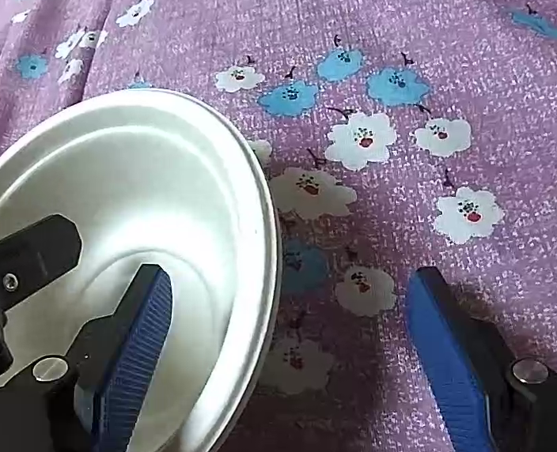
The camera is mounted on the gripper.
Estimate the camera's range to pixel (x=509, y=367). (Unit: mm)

Around 78 mm.

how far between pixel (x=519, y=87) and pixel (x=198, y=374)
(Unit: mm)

Around 143 mm, point to point.

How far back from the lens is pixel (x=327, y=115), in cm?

Roughly 17.5 cm.

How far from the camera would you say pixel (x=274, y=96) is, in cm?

It's 18.8 cm away.

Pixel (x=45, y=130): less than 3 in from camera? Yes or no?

no

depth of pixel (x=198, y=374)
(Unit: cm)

I'd estimate 14.5 cm.

